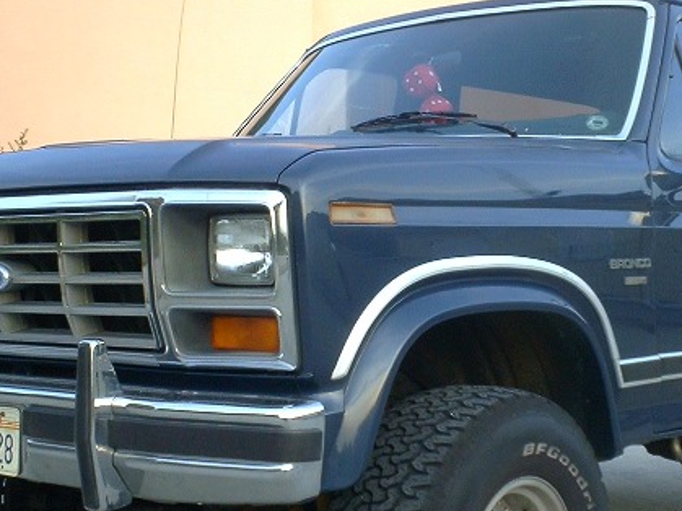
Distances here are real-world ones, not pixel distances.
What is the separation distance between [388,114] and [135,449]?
1883 millimetres

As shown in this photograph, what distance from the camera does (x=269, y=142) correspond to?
11.0 ft

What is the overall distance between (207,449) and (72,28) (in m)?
13.2

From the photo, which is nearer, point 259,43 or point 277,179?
point 277,179

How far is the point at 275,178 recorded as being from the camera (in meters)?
2.99

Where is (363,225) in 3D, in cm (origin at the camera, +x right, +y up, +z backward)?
(5, 7, -310)

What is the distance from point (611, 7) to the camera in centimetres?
440

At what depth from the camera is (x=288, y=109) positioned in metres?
5.00

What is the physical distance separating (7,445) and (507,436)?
1232 mm

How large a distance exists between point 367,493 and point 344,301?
1.56ft

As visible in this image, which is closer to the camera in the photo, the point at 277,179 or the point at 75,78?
the point at 277,179

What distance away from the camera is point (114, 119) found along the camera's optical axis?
51.4ft

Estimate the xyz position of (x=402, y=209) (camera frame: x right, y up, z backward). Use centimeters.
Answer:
(15, 11, -321)

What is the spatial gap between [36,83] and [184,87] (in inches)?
68.3

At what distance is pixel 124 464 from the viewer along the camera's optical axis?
3.03 m

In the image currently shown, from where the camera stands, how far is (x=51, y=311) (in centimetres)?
336

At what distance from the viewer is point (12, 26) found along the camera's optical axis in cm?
1532

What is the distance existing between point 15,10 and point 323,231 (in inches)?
516

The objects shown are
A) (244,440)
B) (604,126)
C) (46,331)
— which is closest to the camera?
(244,440)

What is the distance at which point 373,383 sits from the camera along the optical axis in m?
3.04

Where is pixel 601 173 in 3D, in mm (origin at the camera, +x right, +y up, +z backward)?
(752, 238, -3834)

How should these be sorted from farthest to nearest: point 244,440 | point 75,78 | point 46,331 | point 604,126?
point 75,78 → point 604,126 → point 46,331 → point 244,440

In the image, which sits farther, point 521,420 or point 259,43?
point 259,43
